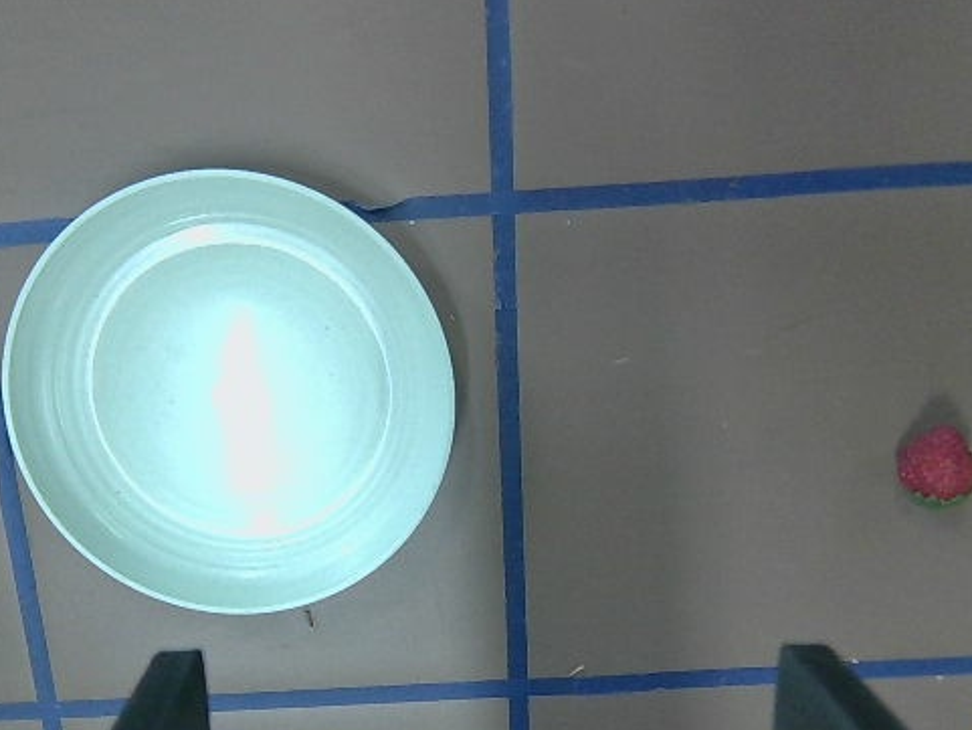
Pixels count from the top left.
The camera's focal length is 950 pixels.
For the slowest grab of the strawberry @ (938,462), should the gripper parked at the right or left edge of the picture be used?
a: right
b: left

b

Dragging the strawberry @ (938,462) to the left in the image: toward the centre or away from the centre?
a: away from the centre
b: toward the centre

b

